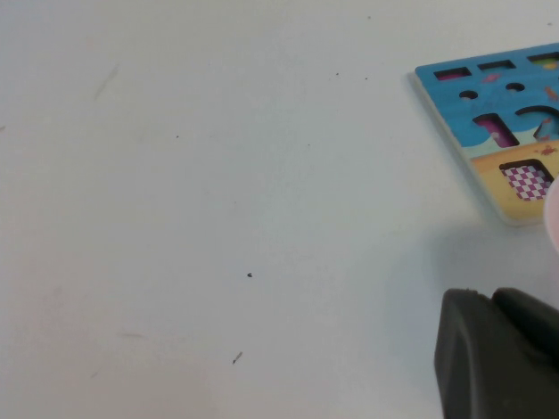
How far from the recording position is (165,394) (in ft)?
0.77

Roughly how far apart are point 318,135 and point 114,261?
0.16m

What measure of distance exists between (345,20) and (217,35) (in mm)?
119

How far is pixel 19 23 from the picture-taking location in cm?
59.4

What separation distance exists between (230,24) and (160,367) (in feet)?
1.24

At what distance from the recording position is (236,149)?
14.48 inches

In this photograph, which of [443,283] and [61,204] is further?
[61,204]

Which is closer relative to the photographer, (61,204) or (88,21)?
(61,204)

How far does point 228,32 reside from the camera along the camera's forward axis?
20.19 inches

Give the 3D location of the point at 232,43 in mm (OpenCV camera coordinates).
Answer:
(-43, -150, 493)

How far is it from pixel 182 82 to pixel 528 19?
29.3 centimetres

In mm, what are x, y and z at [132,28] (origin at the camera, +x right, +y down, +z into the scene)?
(-146, -180, 546)

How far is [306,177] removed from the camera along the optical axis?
33.5cm

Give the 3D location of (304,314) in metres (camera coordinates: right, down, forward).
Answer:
(0.012, 0.050, 0.257)

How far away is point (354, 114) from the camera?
382 millimetres

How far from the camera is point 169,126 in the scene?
400 mm

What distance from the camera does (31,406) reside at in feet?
0.78

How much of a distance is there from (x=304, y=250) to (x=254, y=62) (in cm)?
22.7

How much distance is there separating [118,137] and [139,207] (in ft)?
0.28

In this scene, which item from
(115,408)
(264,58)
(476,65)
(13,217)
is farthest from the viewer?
(264,58)

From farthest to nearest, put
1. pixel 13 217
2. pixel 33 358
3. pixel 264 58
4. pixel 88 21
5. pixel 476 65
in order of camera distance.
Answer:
pixel 88 21 → pixel 264 58 → pixel 476 65 → pixel 13 217 → pixel 33 358

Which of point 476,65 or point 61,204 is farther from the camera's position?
point 476,65

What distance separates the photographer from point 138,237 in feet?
1.02
